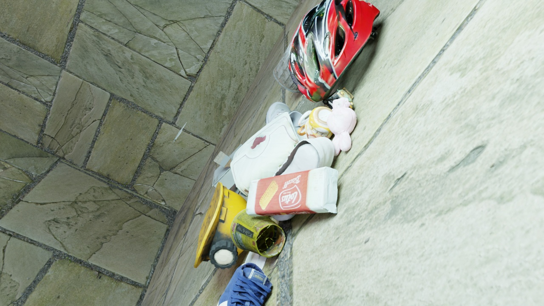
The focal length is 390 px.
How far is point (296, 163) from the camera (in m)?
0.768
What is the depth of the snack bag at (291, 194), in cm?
73.9
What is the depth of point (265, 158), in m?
0.914
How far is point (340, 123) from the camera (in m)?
0.734
